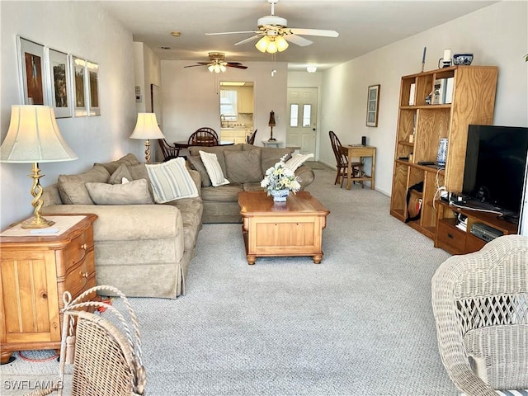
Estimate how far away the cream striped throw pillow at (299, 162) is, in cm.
530.3
